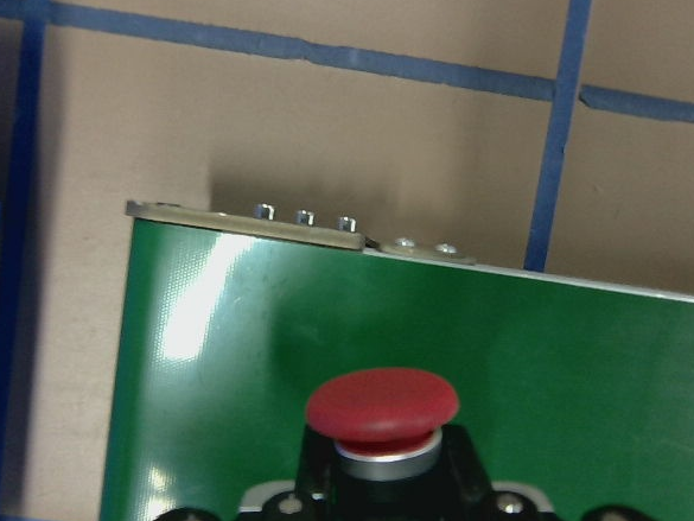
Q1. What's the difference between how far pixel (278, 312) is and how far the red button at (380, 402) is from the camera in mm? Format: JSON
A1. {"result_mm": 58}

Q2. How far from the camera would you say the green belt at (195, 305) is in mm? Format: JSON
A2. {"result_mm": 199}

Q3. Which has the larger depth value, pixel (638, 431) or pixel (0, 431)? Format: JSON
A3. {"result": "pixel (0, 431)"}

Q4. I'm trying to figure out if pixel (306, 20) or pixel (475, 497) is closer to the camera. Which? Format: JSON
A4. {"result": "pixel (475, 497)"}

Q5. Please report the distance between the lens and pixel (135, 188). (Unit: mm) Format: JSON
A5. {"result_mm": 260}

